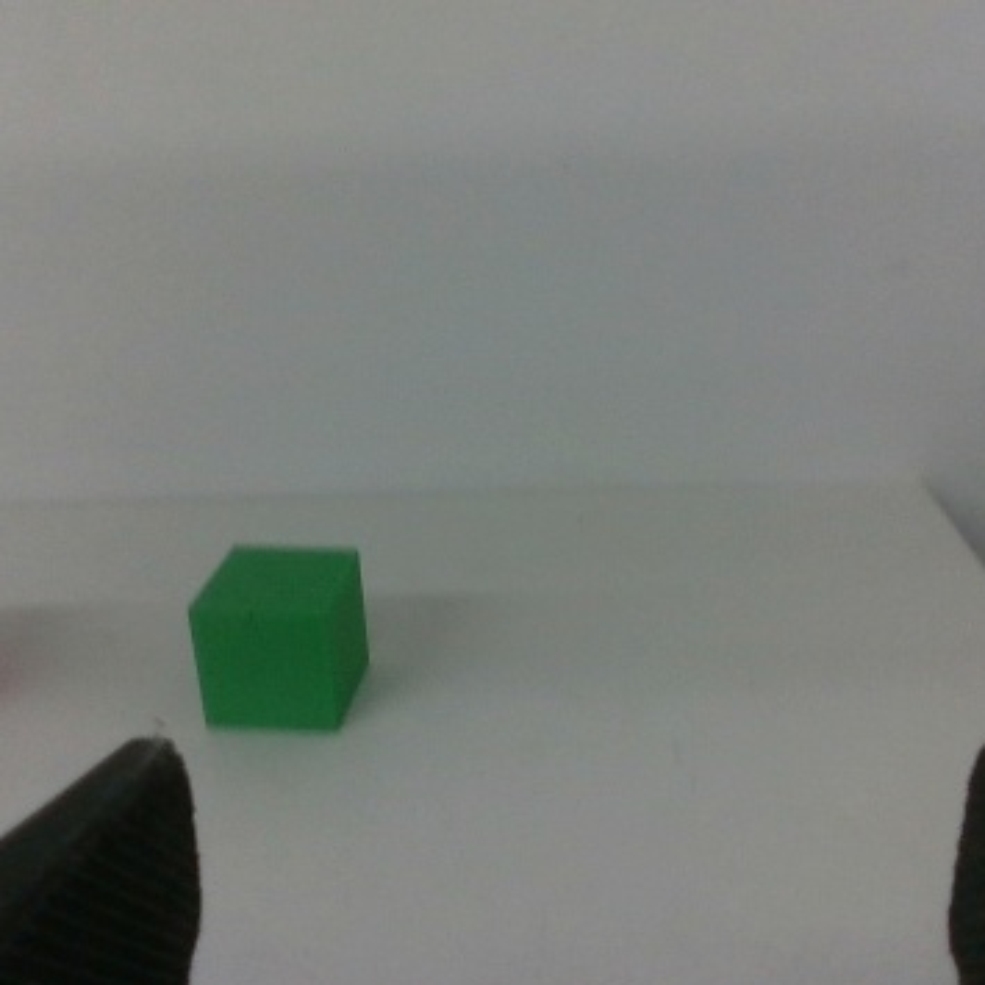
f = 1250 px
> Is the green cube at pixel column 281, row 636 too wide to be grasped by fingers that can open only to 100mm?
No
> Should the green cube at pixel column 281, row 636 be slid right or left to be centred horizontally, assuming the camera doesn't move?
Right
